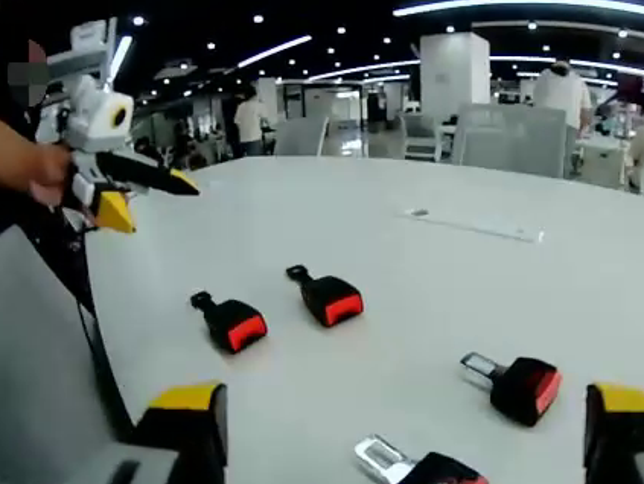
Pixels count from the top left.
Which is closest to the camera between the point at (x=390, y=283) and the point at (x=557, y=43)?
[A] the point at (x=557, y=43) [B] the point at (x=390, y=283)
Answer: B
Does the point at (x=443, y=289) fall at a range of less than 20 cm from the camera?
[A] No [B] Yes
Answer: A
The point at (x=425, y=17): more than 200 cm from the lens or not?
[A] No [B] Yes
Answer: B
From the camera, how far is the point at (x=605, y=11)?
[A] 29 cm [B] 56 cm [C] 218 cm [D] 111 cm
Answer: C
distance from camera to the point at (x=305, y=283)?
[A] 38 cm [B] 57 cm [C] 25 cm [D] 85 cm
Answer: A
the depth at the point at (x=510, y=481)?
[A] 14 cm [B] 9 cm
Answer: A
